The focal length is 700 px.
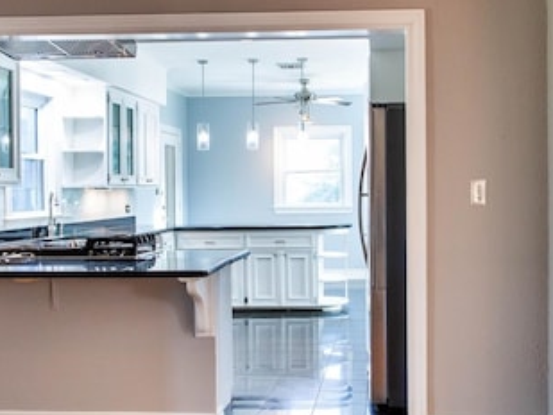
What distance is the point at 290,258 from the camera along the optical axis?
6698 millimetres

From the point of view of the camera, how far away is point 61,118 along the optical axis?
5803 mm

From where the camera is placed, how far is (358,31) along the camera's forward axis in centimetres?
333

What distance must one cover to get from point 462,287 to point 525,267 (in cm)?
31

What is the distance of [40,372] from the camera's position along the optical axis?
360cm

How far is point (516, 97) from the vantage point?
10.5ft

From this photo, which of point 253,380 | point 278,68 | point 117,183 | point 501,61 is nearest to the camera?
point 501,61

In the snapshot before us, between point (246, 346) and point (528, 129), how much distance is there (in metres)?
2.97

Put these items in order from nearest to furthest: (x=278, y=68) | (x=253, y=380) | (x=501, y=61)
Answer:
(x=501, y=61) < (x=253, y=380) < (x=278, y=68)

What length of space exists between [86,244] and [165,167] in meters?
4.19

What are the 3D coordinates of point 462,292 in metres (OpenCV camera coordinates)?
(0.89, 0.40, 3.27)

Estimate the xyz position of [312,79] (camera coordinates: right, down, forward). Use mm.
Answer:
(433, -1511, 8274)

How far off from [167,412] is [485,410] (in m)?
1.54

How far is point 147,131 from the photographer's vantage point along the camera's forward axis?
279 inches

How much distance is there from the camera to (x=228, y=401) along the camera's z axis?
3.72 meters

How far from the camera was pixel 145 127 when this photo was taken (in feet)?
23.1

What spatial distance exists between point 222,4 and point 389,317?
1868mm

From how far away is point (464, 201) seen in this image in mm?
3258

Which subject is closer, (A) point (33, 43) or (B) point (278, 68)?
(A) point (33, 43)

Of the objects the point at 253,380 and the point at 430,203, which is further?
the point at 253,380

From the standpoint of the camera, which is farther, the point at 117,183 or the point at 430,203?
the point at 117,183

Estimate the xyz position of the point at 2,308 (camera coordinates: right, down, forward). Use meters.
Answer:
(-1.35, 0.50, 3.61)

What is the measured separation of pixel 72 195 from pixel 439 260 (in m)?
3.77
